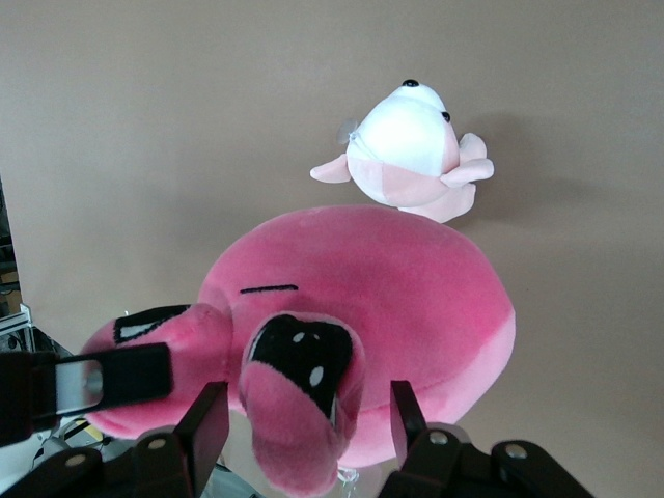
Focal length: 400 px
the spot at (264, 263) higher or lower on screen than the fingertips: higher
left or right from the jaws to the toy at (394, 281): right
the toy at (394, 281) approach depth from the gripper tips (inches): 0.8
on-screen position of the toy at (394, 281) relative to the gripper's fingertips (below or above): above
